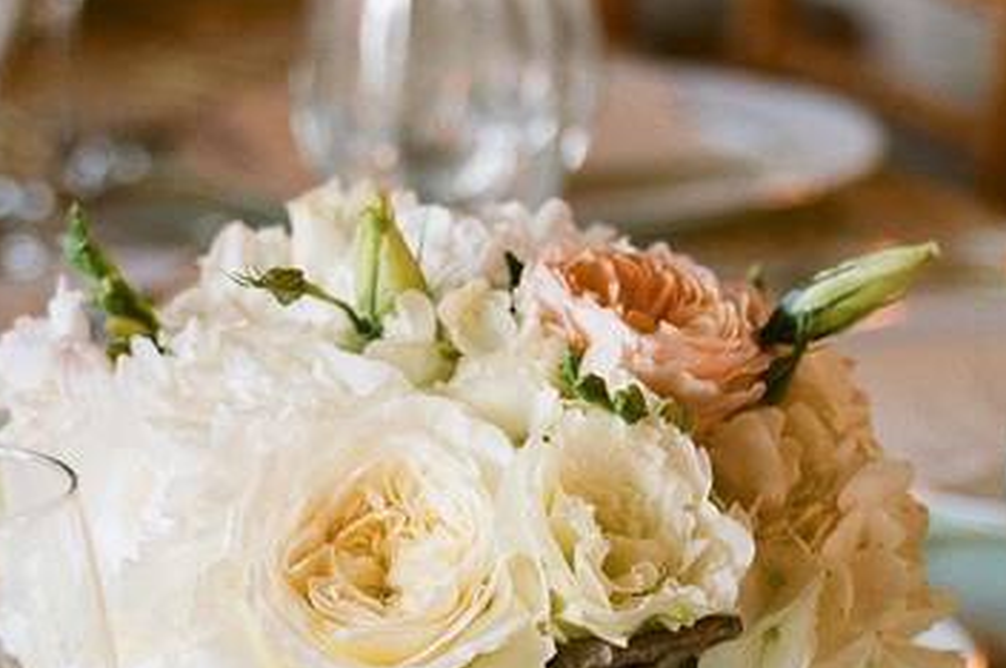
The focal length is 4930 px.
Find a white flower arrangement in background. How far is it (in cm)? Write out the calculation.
Pixel: (475, 495)
Edges: (4, 435), (921, 529)
Size in the image = √((921 − 4)² + (529 − 435)²) = 922 px
True size ≈ 18.8 cm
Depth = focal length × true size / size in the image = 4930 × 18.8 / 922 = 100.5 cm
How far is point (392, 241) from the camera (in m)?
1.02
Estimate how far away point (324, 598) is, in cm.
98.4
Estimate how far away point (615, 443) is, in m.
0.99
